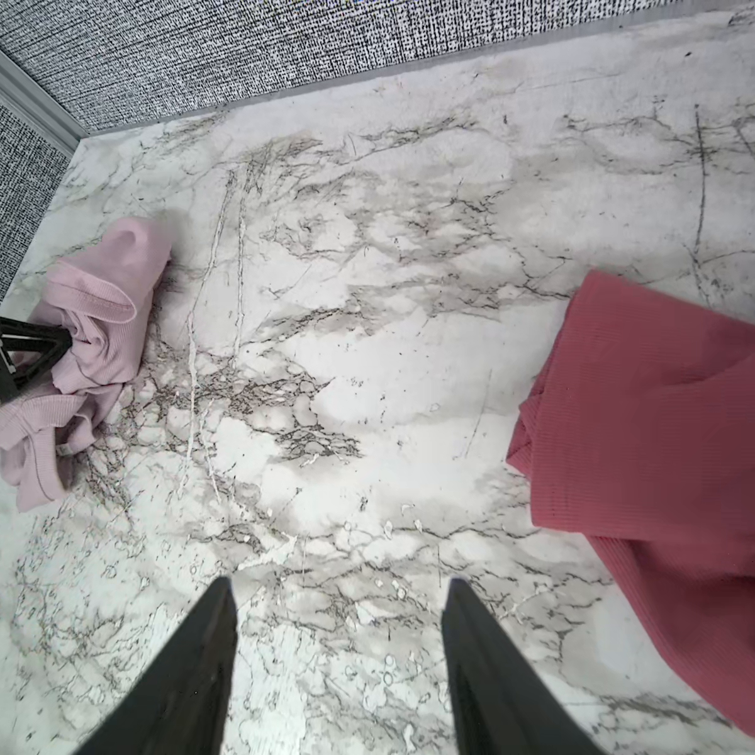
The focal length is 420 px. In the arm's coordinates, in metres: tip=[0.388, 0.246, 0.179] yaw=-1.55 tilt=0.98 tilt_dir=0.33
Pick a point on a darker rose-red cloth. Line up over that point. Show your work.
Darker rose-red cloth: at (750, 460)
Going straight down, the gripper lands at: (462, 587)
Offset right in the image ≈ 0.125 m
Offset up in the image ≈ 0.042 m
Image right, in the arm's axes = (cos(yaw), sin(yaw)) = (cos(-1.55), sin(-1.55)) = (0.021, -1.000)
Image up, in the arm's axes = (-sin(yaw), cos(yaw)) = (1.000, 0.021)
Move = offset right · image right + offset up · image up = 0.125 · (0.021, -1.000) + 0.042 · (1.000, 0.021) = (0.045, -0.124) m
Goal = tip + move = (0.388, 0.246) + (0.045, -0.124) = (0.433, 0.122) m
Distance to move = √(0.045² + (-0.124)²) = 0.132 m
Already lined up (within 0.02 m)? 0.132 ≥ 0.02, so no
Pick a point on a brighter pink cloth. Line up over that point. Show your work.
Brighter pink cloth: at (96, 297)
Going straight down, the gripper lands at: (462, 587)
Offset right in the image ≈ -0.278 m
Offset up in the image ≈ 0.215 m
Image right, in the arm's axes = (cos(yaw), sin(yaw)) = (cos(-1.55), sin(-1.55)) = (0.021, -1.000)
Image up, in the arm's axes = (-sin(yaw), cos(yaw)) = (1.000, 0.021)
Move = offset right · image right + offset up · image up = -0.278 · (0.021, -1.000) + 0.215 · (1.000, 0.021) = (0.209, 0.283) m
Goal = tip + move = (0.388, 0.246) + (0.209, 0.283) = (0.597, 0.529) m
Distance to move = √(0.209² + 0.283²) = 0.352 m
Already lined up (within 0.02 m)? 0.352 ≥ 0.02, so no
